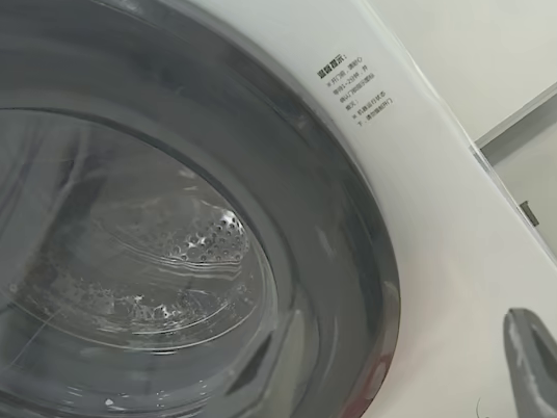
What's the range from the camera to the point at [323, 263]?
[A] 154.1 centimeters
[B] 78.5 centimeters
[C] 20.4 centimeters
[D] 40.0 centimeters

[D]

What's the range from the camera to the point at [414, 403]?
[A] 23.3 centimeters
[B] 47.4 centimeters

[B]

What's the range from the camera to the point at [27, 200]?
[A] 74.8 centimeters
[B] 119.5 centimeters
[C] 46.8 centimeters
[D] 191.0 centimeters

[C]

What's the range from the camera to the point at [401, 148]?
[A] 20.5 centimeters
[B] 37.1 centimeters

[B]

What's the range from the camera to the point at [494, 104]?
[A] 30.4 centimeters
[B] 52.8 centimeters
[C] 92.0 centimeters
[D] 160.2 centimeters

[C]

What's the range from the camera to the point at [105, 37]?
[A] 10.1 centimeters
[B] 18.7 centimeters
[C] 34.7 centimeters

[C]

